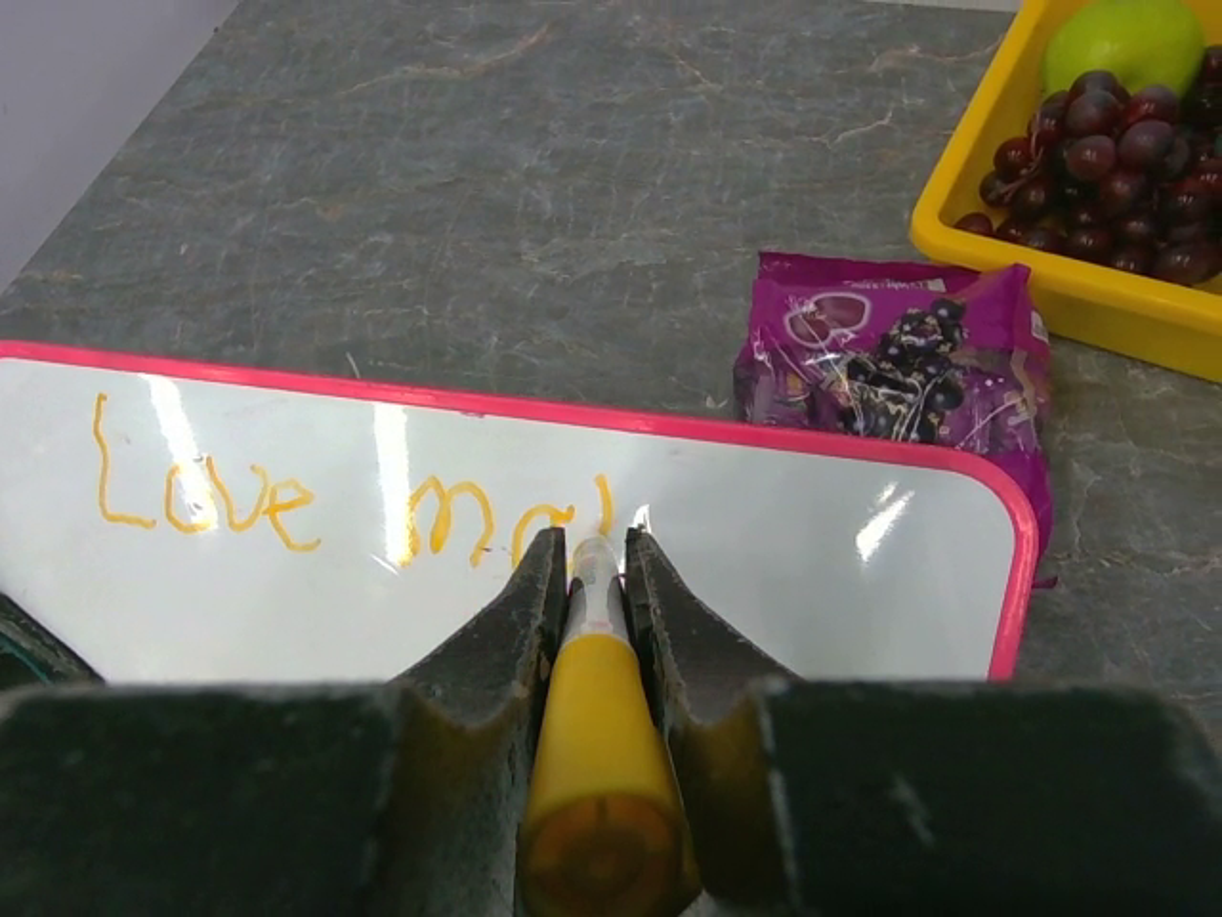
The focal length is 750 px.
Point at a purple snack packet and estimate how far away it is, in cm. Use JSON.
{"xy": [902, 352], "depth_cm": 32.2}
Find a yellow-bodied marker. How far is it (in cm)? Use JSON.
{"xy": [604, 849], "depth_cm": 6.4}
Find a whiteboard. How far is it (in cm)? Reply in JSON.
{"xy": [210, 524], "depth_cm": 24.5}
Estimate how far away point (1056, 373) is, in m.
0.376
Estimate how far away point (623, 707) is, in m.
0.080
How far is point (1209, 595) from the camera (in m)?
0.321
